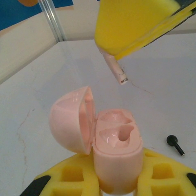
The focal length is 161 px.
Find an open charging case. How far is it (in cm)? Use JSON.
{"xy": [116, 153], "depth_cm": 5.8}
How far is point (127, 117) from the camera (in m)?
0.08
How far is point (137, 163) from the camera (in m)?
0.06
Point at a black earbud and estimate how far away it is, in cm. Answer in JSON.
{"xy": [175, 144], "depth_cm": 22.7}
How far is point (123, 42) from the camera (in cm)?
7.7
